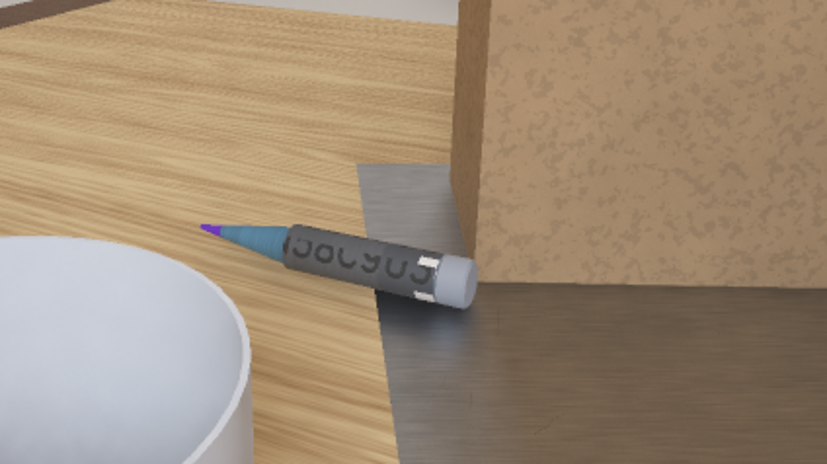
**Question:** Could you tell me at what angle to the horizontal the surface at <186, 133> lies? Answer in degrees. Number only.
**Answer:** 0

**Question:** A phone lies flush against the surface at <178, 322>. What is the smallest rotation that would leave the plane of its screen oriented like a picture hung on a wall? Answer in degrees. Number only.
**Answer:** 0

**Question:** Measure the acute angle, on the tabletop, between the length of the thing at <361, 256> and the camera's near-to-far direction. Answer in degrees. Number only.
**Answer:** 70

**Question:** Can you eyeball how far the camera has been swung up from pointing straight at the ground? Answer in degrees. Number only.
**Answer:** 65

